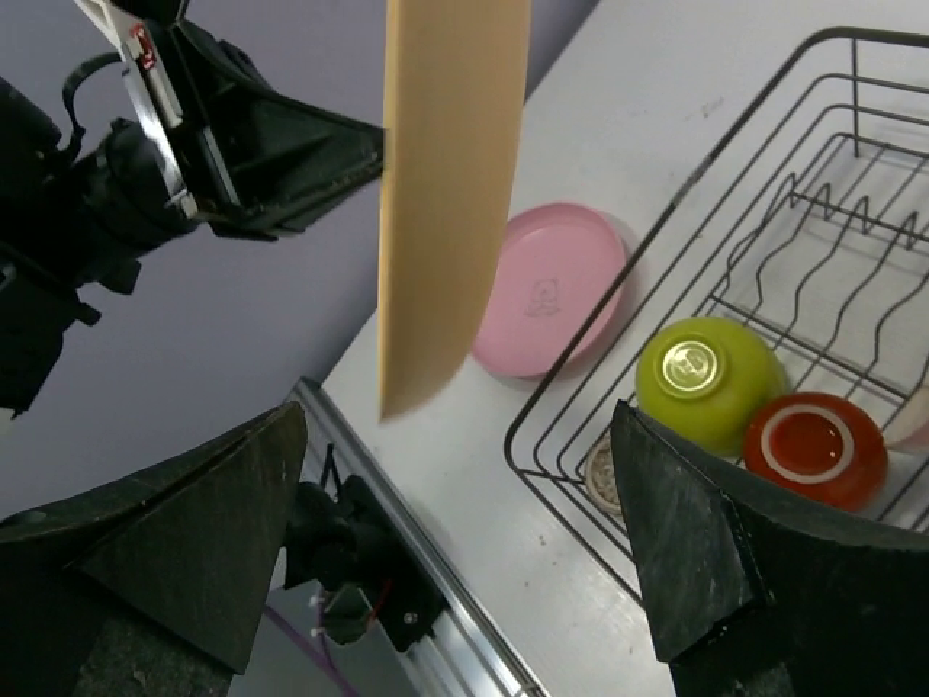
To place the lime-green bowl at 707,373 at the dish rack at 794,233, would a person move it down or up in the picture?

up

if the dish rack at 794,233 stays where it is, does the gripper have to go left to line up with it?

No

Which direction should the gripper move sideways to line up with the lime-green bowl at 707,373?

right

